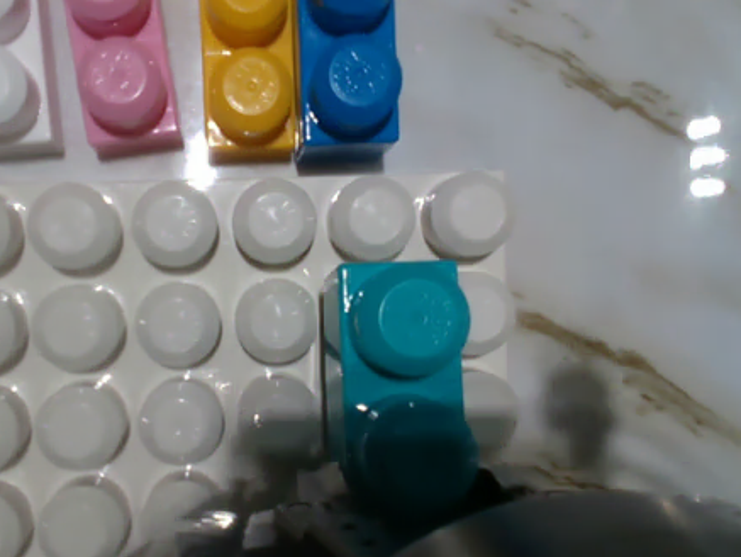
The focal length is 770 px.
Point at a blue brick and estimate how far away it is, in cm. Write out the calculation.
Pixel: (348, 61)
Edges: (300, 81), (401, 81)
Span in the image = 401 − 300 = 101 px
True span ≈ 3.2 cm
Distance = focal length × true span ÷ span in the image = 770 × 3.2 ÷ 101 = 24.4 cm
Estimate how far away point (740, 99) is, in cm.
28.9
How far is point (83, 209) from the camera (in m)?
0.238
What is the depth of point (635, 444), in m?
0.286
